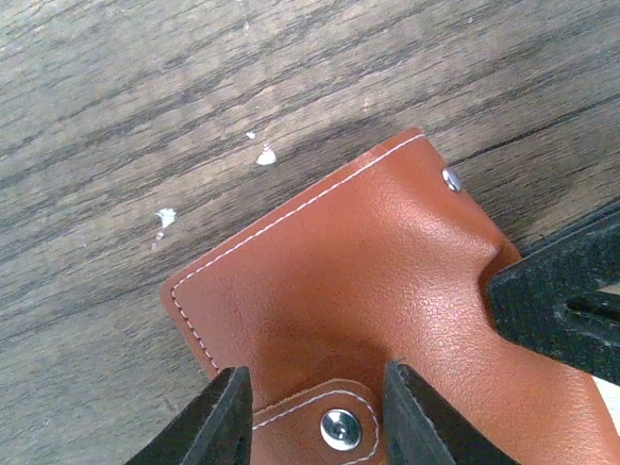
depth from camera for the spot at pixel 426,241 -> 9.5 centimeters
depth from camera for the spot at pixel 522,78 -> 11.5 centimeters
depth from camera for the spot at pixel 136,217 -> 11.9 centimeters
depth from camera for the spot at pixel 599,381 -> 11.0 centimeters
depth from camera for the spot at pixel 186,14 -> 12.1 centimeters
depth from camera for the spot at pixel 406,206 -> 9.5 centimeters
